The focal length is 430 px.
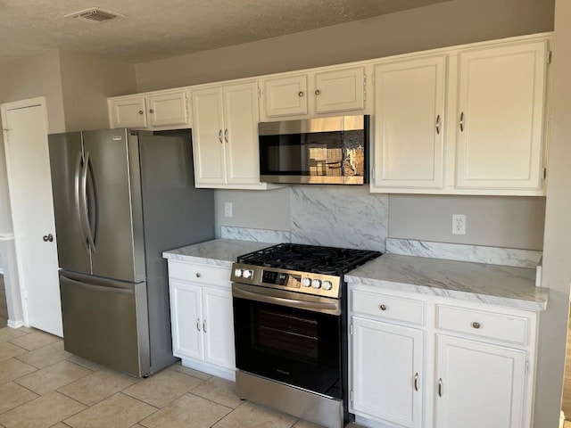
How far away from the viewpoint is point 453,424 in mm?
2215

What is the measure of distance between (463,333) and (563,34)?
1.48 m

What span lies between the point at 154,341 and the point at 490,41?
9.61 feet

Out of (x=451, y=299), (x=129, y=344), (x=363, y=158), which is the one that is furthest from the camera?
(x=129, y=344)

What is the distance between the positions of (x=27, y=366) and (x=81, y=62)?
2.55m

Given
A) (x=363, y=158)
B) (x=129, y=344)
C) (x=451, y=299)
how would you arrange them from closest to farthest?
1. (x=451, y=299)
2. (x=363, y=158)
3. (x=129, y=344)

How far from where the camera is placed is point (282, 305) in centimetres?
257

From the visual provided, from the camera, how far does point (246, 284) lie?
272 centimetres

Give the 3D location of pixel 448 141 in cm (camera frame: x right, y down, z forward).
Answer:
(90, -40, 238)

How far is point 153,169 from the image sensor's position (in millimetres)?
3129

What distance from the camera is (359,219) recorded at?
119 inches

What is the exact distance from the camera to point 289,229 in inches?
133

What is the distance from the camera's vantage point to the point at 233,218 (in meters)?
3.71

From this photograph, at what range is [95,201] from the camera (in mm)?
3178

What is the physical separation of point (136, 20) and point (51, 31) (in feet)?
2.25

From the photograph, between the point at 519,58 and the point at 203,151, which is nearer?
the point at 519,58

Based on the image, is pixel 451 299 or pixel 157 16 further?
pixel 157 16

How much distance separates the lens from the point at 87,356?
3.42 m

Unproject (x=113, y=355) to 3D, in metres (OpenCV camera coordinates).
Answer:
(-1.30, 1.07, 3.25)

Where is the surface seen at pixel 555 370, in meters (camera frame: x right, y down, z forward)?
(1.27, 0.74, 2.02)

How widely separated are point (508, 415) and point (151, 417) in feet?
6.76

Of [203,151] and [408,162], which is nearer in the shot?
[408,162]

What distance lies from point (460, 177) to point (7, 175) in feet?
13.3
